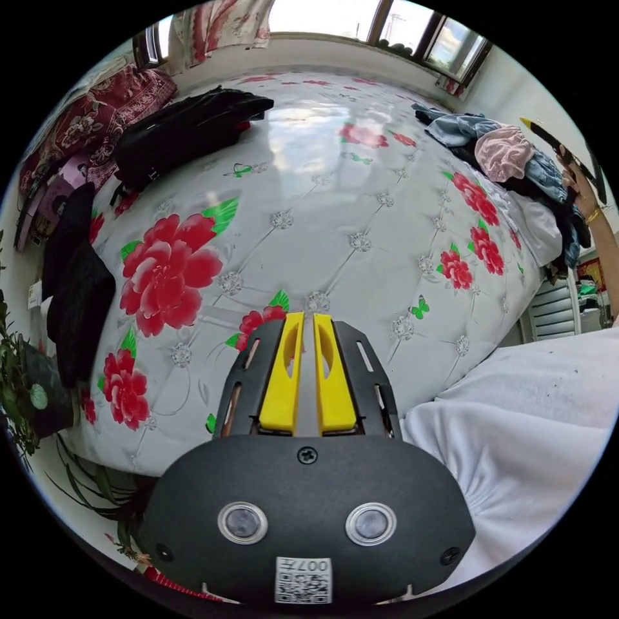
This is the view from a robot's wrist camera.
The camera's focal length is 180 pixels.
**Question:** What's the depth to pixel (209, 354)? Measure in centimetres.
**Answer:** 19.9 centimetres from the camera.

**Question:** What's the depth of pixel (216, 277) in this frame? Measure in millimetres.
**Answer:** 218 millimetres from the camera.

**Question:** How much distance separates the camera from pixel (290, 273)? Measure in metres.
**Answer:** Depth: 0.228 metres.

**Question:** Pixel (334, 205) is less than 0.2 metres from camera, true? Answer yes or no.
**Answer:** No.

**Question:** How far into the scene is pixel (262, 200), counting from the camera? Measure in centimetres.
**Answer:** It's about 24.6 centimetres away.

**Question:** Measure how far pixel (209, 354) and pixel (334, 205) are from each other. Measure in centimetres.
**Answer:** About 28.1 centimetres apart.

